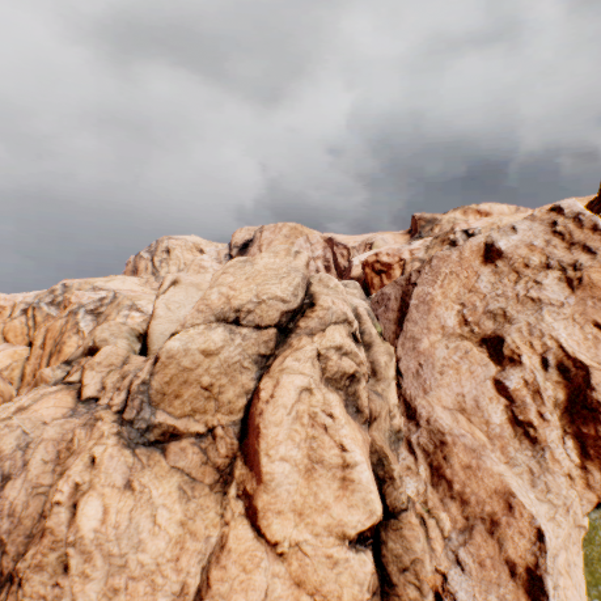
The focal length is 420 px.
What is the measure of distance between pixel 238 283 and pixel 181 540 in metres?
4.72

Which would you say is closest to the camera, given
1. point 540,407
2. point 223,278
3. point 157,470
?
point 540,407

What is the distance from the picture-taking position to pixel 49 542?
725 cm

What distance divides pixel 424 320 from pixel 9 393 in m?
46.3

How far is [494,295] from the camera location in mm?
9010

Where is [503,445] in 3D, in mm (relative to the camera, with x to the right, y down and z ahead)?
(3823, 2724, 7555)

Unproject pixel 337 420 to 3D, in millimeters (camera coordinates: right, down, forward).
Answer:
(620, 1915, 6707)

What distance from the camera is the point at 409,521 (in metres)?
7.40

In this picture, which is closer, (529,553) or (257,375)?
(529,553)

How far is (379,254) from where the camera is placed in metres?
70.8

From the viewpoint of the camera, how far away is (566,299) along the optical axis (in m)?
7.99

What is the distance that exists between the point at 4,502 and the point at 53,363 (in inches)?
2028

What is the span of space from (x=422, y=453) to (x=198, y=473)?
4306 millimetres

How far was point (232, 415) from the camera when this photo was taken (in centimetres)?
829

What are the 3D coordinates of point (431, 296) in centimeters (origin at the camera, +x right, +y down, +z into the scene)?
(316, -9, 972)

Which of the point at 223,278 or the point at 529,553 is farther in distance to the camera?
the point at 223,278

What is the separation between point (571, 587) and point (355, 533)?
11.4ft

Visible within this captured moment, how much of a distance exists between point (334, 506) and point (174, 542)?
103 inches

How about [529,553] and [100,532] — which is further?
[100,532]

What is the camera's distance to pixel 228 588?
619 centimetres

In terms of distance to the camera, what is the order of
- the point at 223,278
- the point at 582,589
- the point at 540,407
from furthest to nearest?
the point at 223,278
the point at 540,407
the point at 582,589

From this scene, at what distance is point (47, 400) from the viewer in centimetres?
954

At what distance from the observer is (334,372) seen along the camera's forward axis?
7.51 meters
